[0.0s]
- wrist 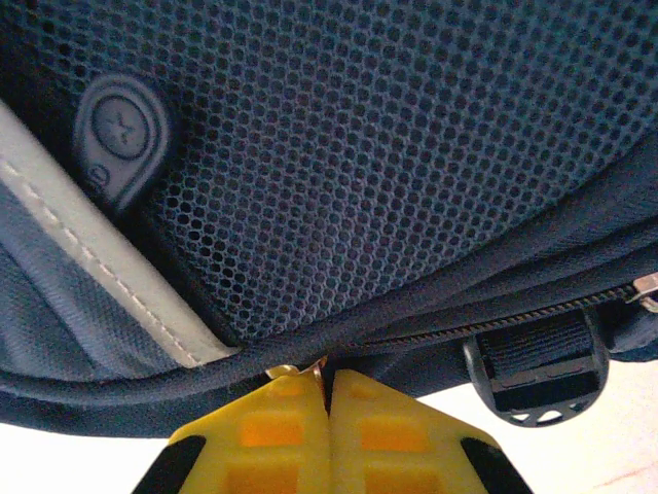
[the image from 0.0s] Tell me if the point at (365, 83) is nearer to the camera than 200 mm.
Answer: Yes
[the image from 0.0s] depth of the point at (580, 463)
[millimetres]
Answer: 179 mm
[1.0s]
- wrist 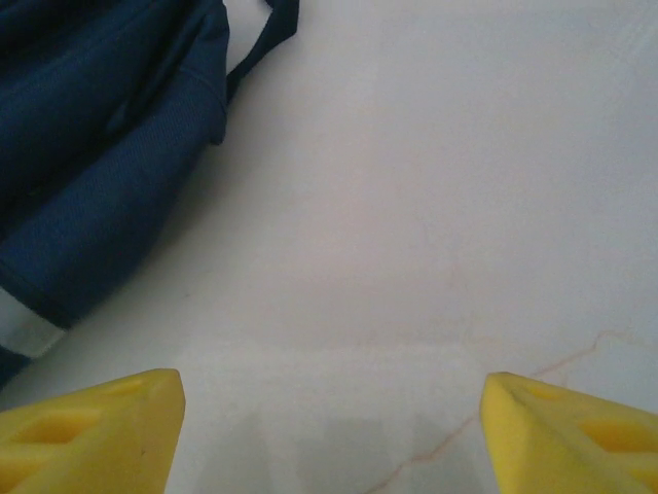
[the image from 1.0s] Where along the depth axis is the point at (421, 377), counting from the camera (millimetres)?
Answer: 137 mm
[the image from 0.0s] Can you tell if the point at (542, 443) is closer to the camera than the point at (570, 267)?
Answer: No
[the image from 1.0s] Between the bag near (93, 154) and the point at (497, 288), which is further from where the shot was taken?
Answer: The point at (497, 288)
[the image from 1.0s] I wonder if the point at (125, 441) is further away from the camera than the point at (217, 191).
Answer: No
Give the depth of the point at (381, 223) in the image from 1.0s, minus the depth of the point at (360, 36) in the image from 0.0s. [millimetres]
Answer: 100 mm
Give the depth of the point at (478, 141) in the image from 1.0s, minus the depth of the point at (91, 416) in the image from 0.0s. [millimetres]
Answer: 82 mm
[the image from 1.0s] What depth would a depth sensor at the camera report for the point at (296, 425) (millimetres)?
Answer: 131 mm
